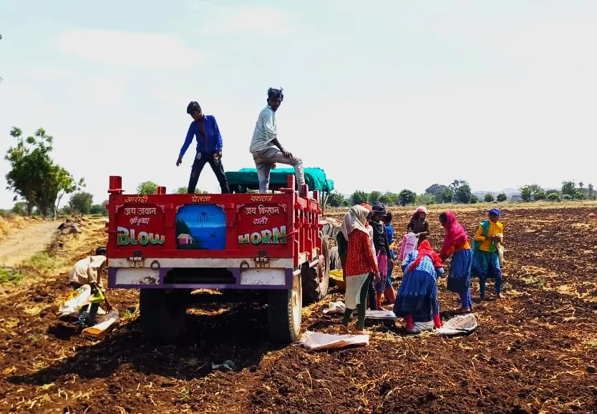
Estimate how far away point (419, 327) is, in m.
7.691
